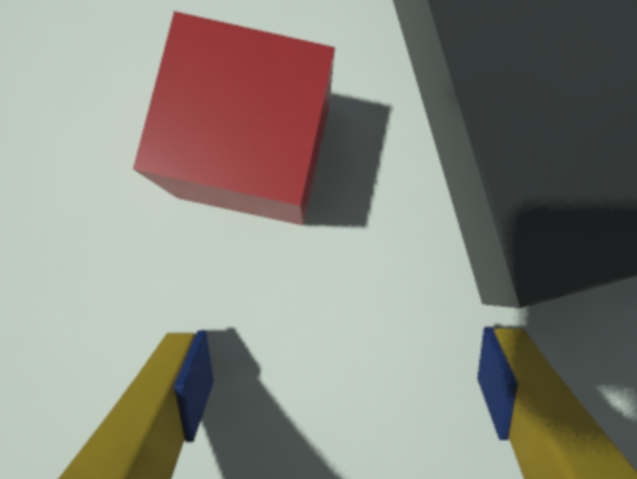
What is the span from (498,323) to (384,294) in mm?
29

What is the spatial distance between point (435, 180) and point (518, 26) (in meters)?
0.039

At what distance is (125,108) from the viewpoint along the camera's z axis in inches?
5.09

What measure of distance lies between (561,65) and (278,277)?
79 millimetres

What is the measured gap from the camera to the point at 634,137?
105 mm

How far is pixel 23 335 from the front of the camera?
4.88 inches

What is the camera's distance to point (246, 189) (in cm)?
9.6

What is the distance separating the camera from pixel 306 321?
0.410 feet

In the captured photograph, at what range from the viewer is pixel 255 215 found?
5.01 inches

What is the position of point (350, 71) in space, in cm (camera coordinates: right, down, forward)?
(0.8, -4.3, 13.1)

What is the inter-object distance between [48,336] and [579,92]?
5.22 inches

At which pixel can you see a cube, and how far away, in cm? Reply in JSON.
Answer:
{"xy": [237, 117], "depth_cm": 9.7}

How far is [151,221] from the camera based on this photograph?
4.99 inches

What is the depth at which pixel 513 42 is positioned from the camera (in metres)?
0.106

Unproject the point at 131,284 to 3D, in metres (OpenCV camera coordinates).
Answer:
(-0.045, 0.011, 0.125)
